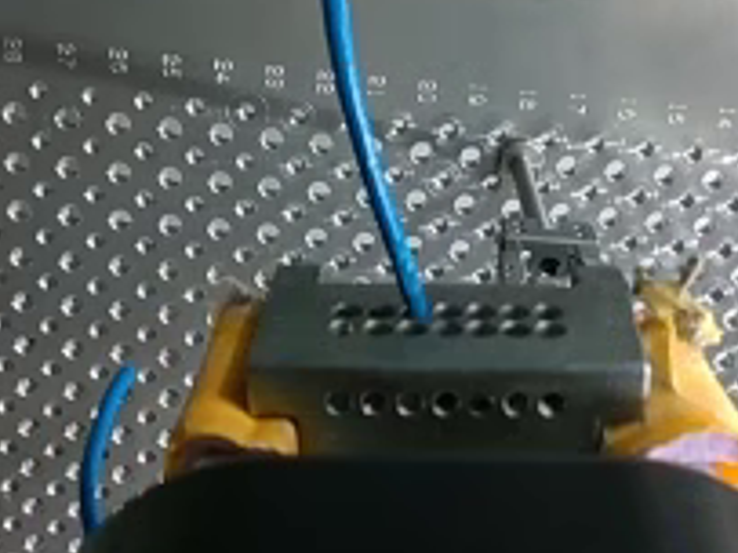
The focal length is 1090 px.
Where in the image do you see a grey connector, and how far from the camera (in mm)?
[441,351], 120 mm

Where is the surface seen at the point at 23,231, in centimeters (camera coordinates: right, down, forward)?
(-14.0, -1.9, 45.6)

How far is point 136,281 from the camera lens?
46.2cm

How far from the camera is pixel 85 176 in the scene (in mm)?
446

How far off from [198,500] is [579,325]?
0.05 metres

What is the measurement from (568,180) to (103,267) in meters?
0.20

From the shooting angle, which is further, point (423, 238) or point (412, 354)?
point (423, 238)

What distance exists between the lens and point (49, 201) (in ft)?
1.48

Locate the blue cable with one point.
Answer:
[347, 45]

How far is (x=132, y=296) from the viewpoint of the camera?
46.5 cm

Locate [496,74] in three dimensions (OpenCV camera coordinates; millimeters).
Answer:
(50, -79, 423)

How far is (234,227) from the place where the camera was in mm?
451

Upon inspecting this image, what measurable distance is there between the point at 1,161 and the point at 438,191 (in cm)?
17.4

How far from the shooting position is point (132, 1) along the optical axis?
0.42m

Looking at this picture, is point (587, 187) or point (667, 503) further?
point (587, 187)

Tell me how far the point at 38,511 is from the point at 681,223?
314mm

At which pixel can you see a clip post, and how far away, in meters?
[532,220], 0.356 meters

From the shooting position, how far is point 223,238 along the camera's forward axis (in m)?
0.45

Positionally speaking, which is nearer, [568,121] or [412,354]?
[412,354]

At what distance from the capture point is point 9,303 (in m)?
0.47
